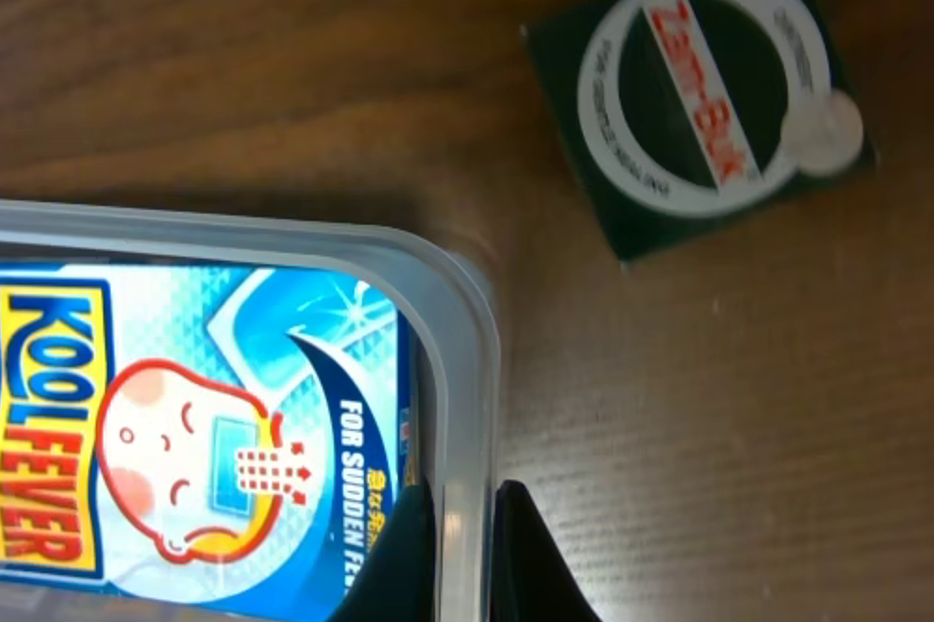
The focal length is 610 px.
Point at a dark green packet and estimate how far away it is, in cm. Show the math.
Pixel: (692, 81)
Opposite edges: (567, 147), (831, 44)
Size in pixels = √((831 - 567)² + (147 - 44)²) = 283 px
Physical size ≈ 6.2 cm
Distance from the camera = focal length · physical size / size in pixels = 610 · 6.2 / 283 = 13.4 cm
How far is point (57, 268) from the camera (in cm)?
16.5
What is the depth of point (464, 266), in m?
0.181
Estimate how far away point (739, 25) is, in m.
0.137
